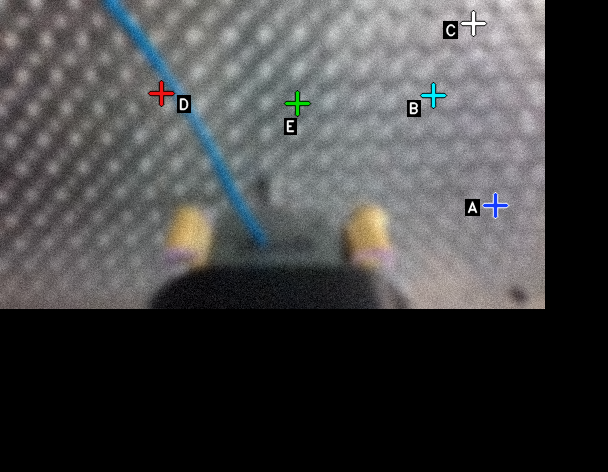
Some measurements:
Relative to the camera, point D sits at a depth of 23.3 cm.
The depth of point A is 28.4 cm.
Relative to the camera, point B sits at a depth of 24.2 cm.
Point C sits 22.3 cm from the camera.
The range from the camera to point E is 24.0 cm.
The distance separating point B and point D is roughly 16.7 cm.
